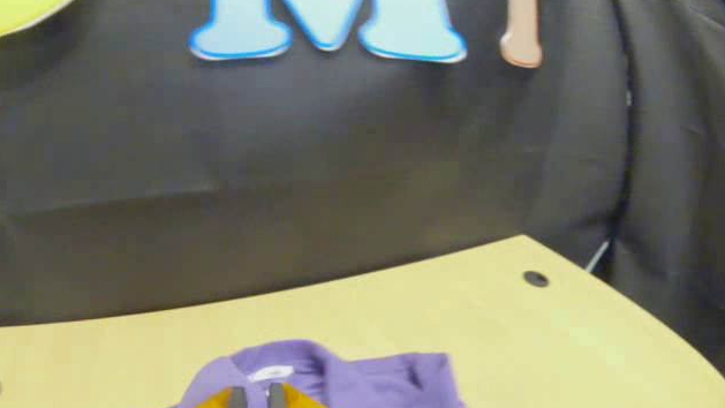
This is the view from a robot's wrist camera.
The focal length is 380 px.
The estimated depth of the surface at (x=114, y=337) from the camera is 36.5 centimeters.
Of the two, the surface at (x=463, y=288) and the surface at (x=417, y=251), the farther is the surface at (x=417, y=251).
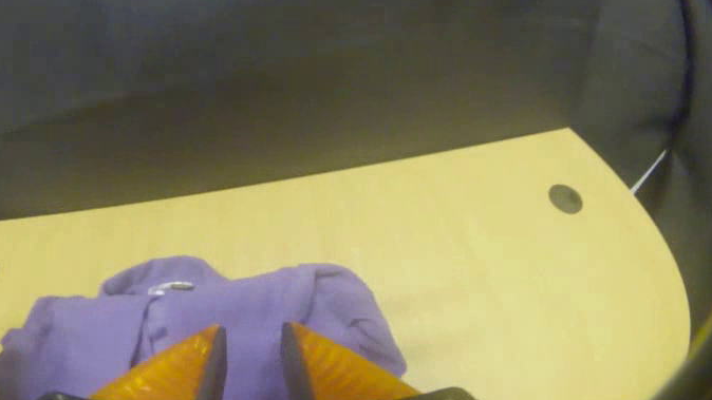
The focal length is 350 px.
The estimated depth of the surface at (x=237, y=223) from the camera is 44.7 centimeters.
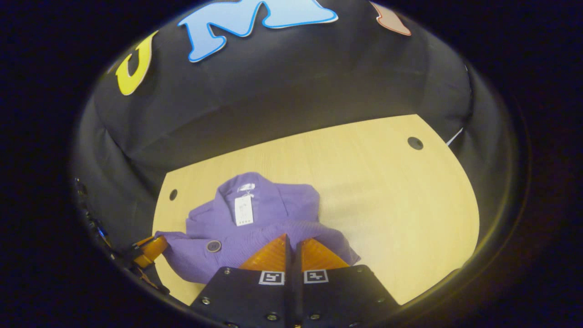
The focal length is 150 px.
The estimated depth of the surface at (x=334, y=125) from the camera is 50.9 centimeters.
